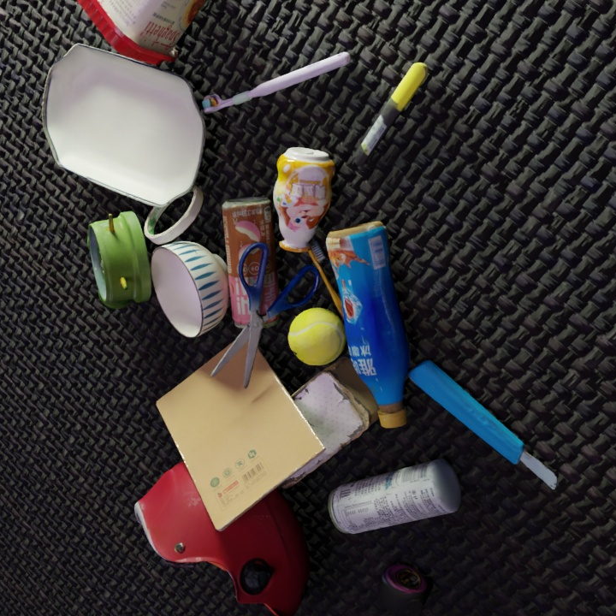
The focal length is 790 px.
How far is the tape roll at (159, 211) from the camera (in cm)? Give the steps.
Endpoints: (143, 232), (203, 199)
Real size ≈ 8.2 cm
Size in pixels = sqrt((203 - 143)^2 + (232 - 199)^2) = 68 px
Depth = focal length * real size / size in pixels = 790 * 8.2 / 68 = 95.3 cm
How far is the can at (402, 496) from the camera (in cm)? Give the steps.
Endpoints: (328, 511), (459, 482)
Real size ≈ 15.1 cm
Size in pixels = sqrt((459 - 328)^2 + (511 - 482)^2) = 134 px
Depth = focal length * real size / size in pixels = 790 * 15.1 / 134 = 89.0 cm
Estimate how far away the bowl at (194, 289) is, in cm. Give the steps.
Endpoints: (188, 241), (189, 337)
Real size ≈ 11.7 cm
Size in pixels = sqrt((189 - 188)^2 + (337 - 241)^2) = 96 px
Depth = focal length * real size / size in pixels = 790 * 11.7 / 96 = 96.3 cm
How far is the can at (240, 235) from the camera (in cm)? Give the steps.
Endpoints: (235, 199), (246, 325)
Real size ≈ 14.7 cm
Size in pixels = sqrt((246 - 235)^2 + (325 - 199)^2) = 126 px
Depth = focal length * real size / size in pixels = 790 * 14.7 / 126 = 92.2 cm
